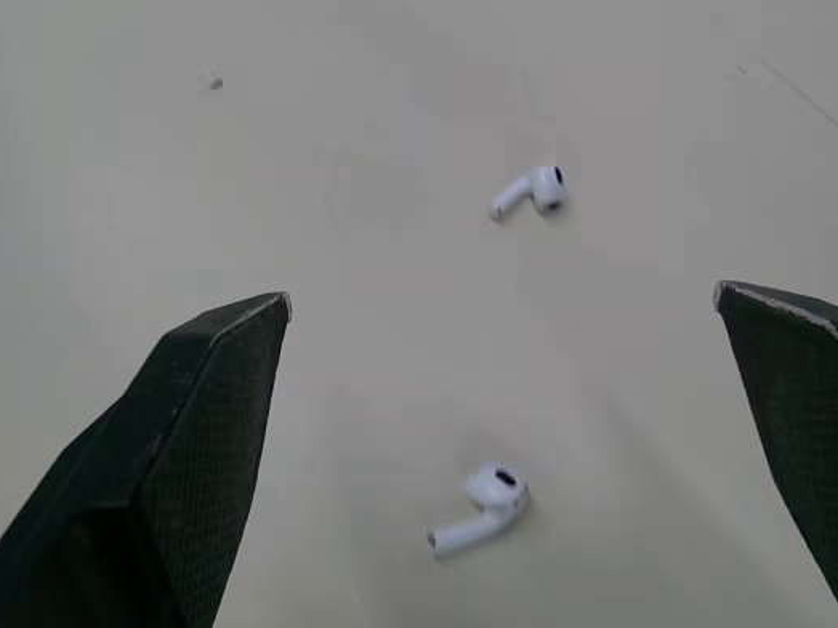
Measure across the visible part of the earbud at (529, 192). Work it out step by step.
Actual size ≈ 2.5 cm
Endpoints: (497, 196), (564, 189)
Apparent size = √((564 − 497)² + (196 − 189)²) = 67 px
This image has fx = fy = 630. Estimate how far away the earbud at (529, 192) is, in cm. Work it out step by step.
Depth = focal length × actual size ÷ apparent size = 630 × 2.5 ÷ 67 = 23.5 cm
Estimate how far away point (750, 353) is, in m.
0.093
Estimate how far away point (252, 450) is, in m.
0.085
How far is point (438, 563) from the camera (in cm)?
15.9
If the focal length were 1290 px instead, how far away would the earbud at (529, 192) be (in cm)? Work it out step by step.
Depth = focal length × actual size ÷ apparent size = 1290 × 2.5 ÷ 67 = 48.1 cm
